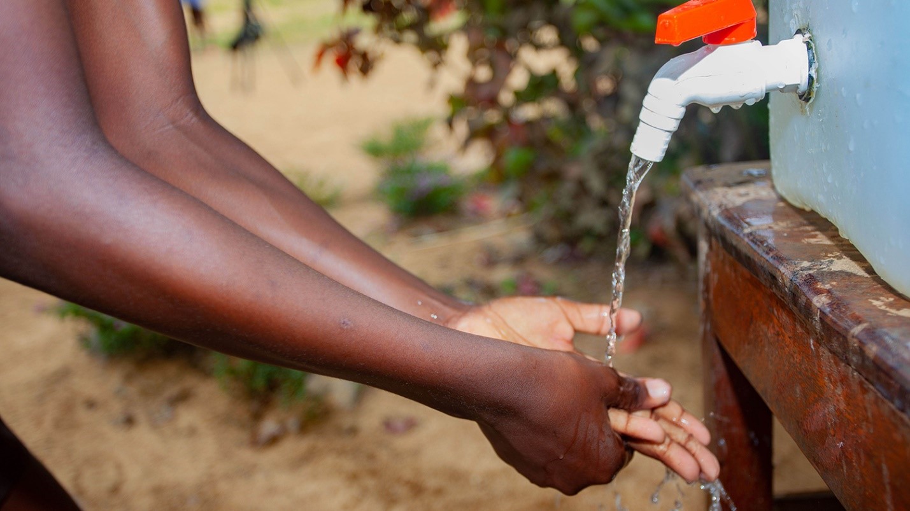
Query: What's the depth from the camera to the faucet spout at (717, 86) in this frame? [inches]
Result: 26.8 in
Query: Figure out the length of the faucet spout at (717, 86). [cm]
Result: 11.0 cm
